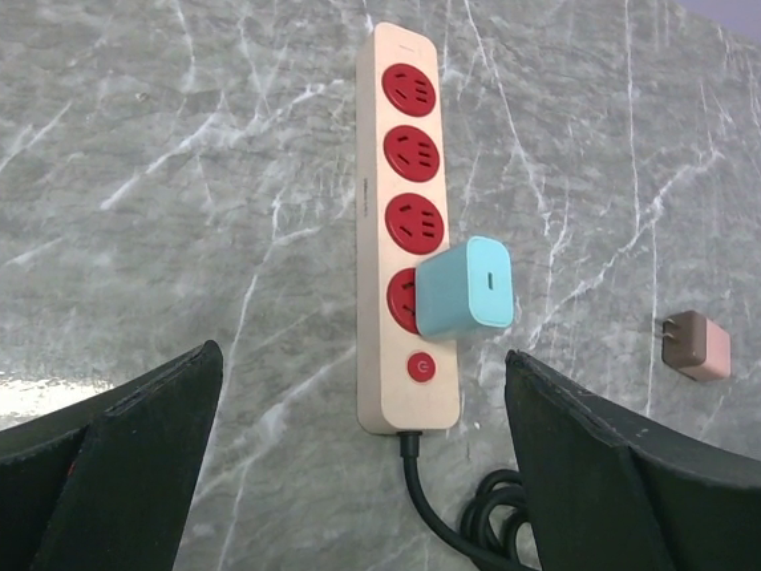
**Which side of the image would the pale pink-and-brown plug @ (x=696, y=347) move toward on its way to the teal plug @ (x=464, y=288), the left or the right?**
Left.

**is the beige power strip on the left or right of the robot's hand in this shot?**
Right.

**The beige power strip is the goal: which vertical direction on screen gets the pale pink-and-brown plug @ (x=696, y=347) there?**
Up.

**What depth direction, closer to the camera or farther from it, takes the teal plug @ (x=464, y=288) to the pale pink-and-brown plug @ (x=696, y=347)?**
Farther.

